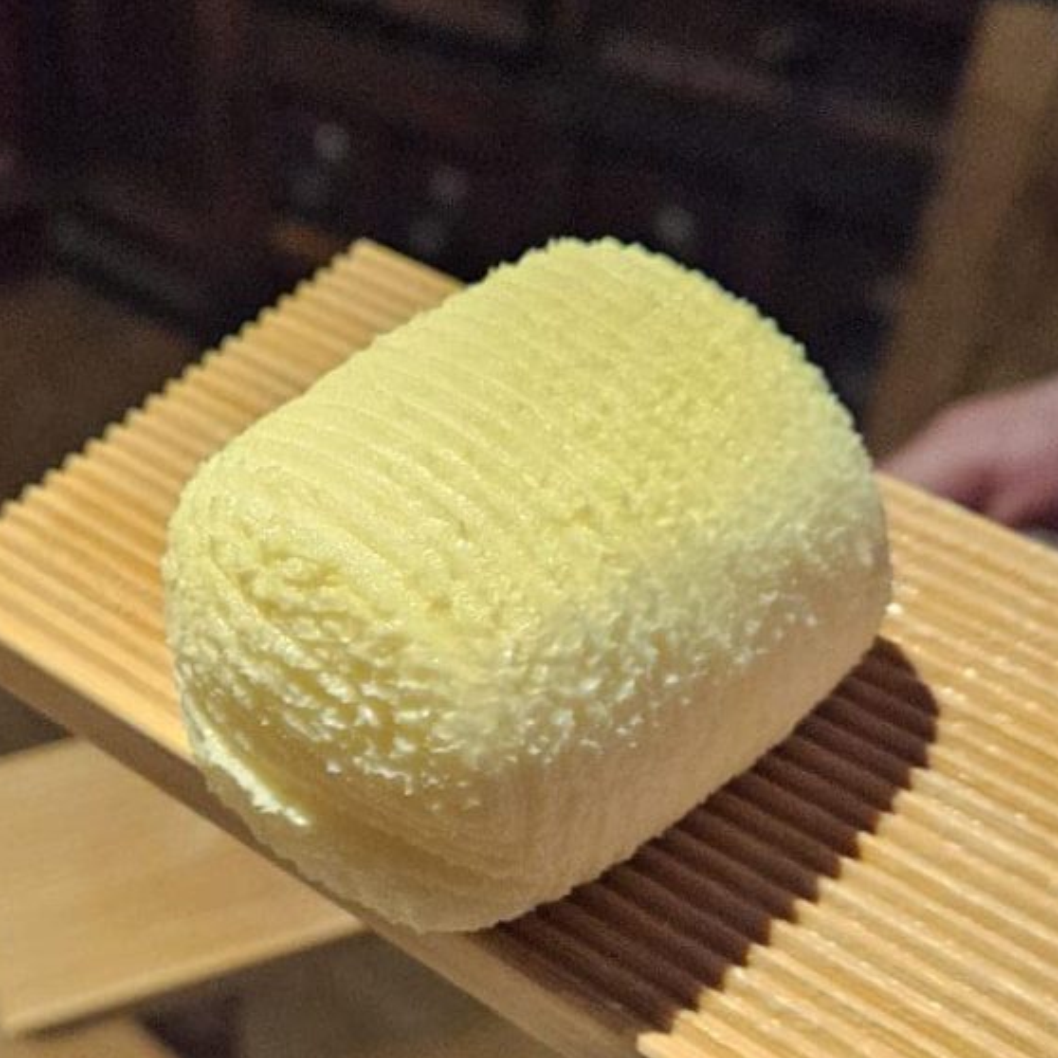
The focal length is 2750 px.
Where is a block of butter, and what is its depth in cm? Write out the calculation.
Location: (522, 583)
Opposite edges: (215, 787), (823, 383)
Apparent span = sqrt((823 - 215)^2 + (787 - 383)^2) = 730 px
Actual span ≈ 7.5 cm
Distance = focal length * actual span / apparent span = 2750 * 7.5 / 730 = 28.3 cm
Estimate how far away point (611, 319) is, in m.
0.297
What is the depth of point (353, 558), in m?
0.274
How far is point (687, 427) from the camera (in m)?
0.288
